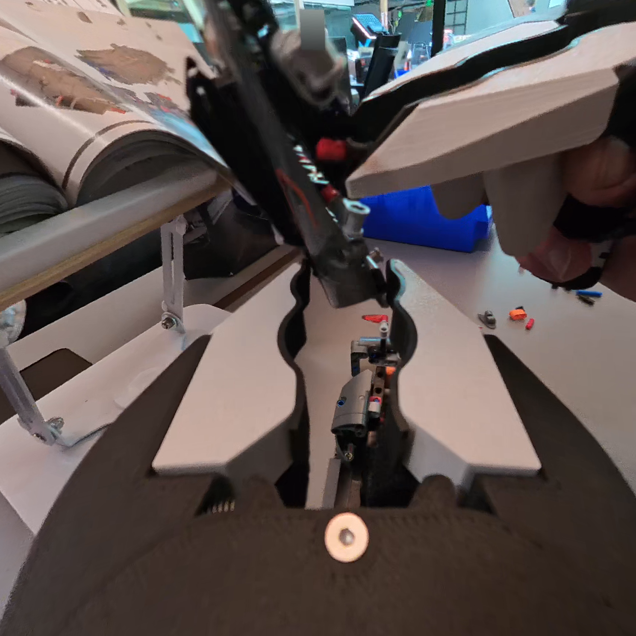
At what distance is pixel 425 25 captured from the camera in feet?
14.150

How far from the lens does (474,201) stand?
0.140 m

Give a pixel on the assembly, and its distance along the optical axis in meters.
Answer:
(294,172), 0.086 meters

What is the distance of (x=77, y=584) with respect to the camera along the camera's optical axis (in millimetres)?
54

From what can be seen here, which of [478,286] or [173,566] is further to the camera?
[478,286]

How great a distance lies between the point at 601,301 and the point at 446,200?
0.331 m

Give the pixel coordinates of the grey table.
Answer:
[605,443]

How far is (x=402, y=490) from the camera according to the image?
8.34 inches

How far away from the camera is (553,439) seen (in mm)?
64

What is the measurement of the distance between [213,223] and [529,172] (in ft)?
1.336

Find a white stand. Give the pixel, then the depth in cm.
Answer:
(85, 412), 32.0 cm

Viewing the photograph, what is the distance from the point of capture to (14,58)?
0.588 feet

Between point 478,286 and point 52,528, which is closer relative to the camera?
point 52,528

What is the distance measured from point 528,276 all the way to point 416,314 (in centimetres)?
38.0

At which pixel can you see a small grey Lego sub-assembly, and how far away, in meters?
[363, 390], 0.241 meters

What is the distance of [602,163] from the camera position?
8.5cm

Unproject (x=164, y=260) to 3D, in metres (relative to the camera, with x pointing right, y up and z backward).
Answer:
(-0.139, 0.056, -0.332)

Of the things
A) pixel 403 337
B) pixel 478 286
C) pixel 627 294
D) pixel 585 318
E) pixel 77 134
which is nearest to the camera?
pixel 403 337

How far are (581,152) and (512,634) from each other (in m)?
0.108

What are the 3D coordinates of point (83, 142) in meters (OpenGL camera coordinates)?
(-0.114, 0.088, -0.176)

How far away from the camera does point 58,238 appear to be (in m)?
0.187
